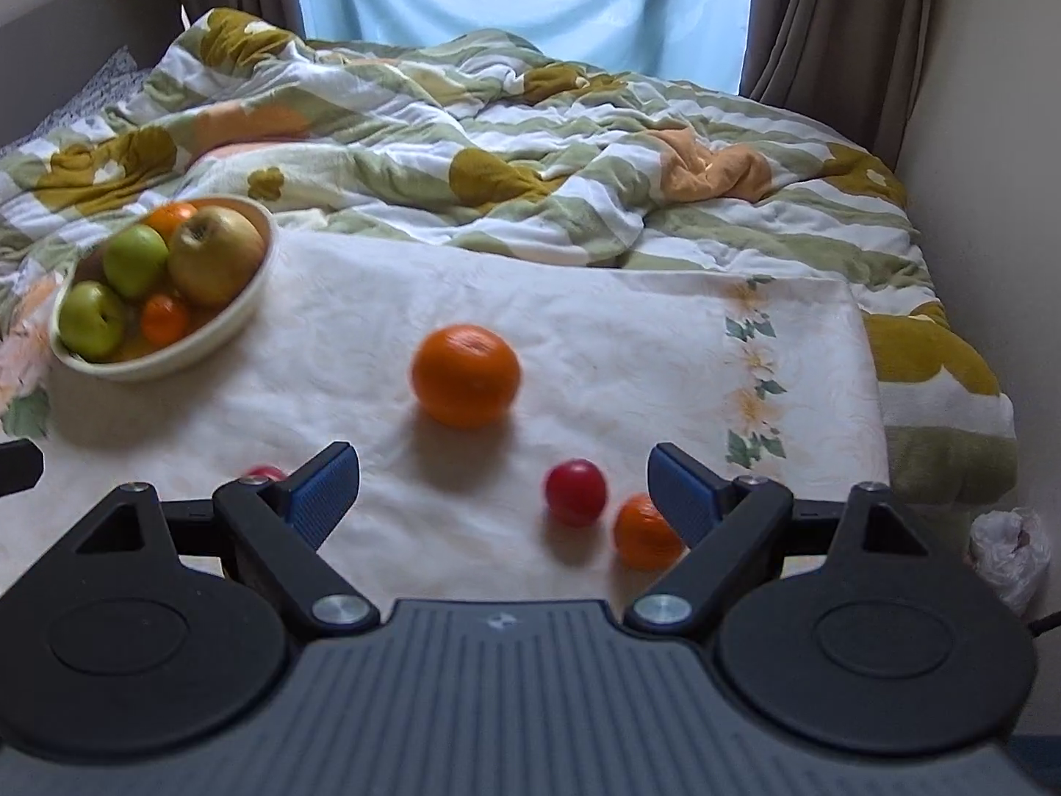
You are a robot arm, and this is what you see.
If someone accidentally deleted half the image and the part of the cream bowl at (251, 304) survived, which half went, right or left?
right
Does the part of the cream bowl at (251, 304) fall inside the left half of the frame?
yes
